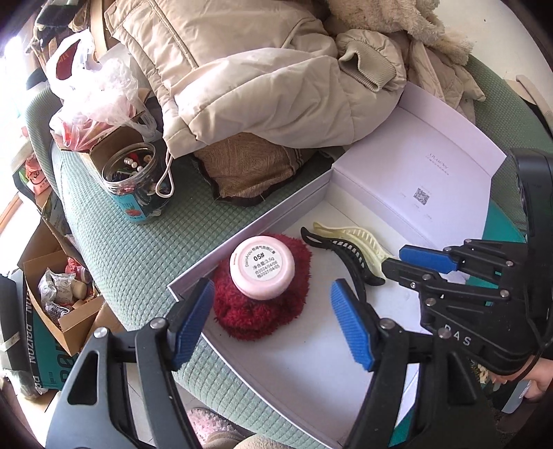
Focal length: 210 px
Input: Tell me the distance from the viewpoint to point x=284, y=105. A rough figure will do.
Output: 17 cm
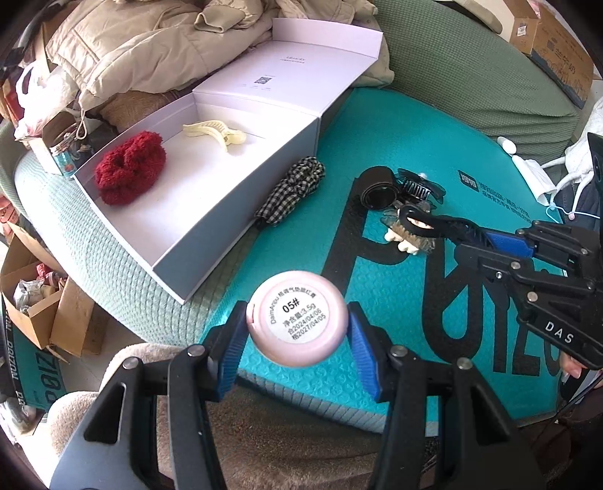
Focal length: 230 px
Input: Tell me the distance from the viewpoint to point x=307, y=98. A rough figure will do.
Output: 24 cm
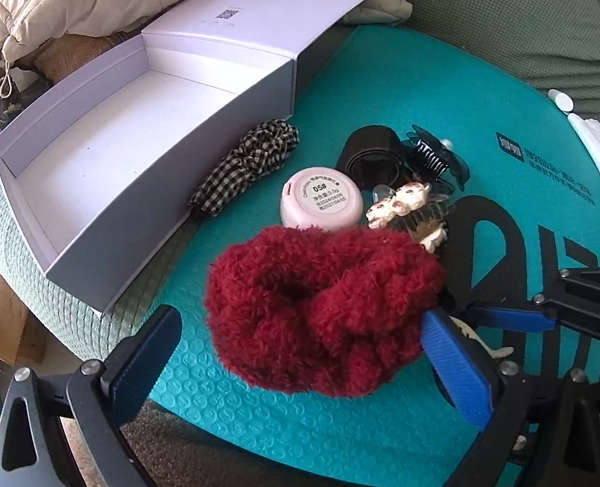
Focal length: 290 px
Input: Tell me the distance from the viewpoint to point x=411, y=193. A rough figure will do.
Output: 14 cm
